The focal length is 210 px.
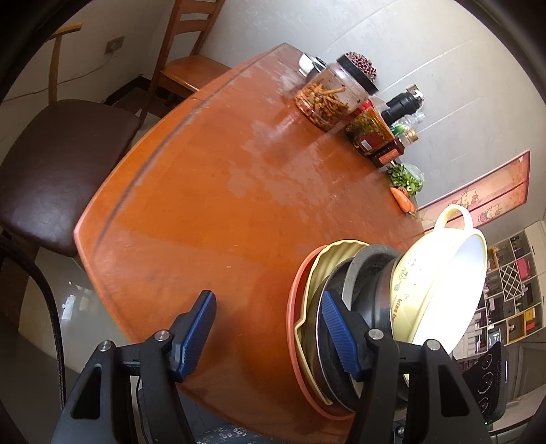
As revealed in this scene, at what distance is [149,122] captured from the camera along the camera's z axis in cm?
89.7

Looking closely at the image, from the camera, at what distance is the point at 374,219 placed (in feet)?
1.113

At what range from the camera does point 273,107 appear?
274 millimetres

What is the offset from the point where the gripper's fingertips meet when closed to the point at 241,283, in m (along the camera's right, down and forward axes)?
(-0.020, -0.003, 0.014)

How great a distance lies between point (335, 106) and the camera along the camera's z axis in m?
0.301

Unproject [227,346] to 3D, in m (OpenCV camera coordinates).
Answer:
(-0.028, 0.069, 0.120)

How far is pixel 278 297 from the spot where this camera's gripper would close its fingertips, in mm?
31

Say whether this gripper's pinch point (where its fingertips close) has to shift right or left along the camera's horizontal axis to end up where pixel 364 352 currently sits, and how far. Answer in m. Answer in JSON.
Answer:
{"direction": "right", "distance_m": 0.037}

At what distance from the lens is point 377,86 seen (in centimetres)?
84.2

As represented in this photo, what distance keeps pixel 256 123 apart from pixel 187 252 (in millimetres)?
184

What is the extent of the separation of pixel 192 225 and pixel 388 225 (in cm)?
38.1

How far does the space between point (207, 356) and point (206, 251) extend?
0.069 metres

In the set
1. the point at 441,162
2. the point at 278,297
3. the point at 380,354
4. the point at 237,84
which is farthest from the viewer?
the point at 441,162

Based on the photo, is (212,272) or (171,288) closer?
(171,288)

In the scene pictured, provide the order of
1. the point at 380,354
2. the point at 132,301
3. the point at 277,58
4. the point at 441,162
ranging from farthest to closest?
the point at 441,162, the point at 277,58, the point at 132,301, the point at 380,354

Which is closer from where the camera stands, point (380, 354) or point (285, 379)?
point (380, 354)

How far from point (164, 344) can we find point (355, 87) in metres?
0.397

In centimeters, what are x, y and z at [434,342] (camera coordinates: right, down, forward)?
(6.9, 4.4, 6.0)

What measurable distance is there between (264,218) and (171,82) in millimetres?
903

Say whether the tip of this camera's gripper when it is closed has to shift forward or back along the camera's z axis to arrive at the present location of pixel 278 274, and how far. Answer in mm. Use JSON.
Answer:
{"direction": "forward", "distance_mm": 37}

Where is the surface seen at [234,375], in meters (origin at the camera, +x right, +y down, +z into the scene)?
(-0.024, 0.089, 0.114)

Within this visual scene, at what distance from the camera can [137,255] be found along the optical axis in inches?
4.21

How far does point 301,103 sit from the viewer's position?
322mm

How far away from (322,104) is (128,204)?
1.112 ft

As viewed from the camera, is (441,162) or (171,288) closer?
(171,288)

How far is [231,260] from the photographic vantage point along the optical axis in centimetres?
14.6

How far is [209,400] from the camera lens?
0.097 meters
